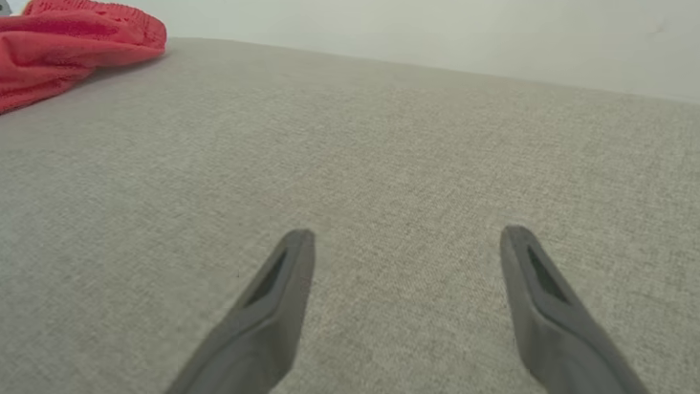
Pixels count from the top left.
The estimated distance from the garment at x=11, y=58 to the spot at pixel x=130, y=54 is 74 mm.
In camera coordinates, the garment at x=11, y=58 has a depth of 349 mm.
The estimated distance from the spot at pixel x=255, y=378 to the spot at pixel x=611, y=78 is 433 mm.
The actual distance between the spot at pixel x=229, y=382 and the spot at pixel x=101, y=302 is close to 102 mm.
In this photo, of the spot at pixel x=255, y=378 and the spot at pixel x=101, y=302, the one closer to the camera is the spot at pixel x=255, y=378.
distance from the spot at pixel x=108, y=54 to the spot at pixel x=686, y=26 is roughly 451 mm
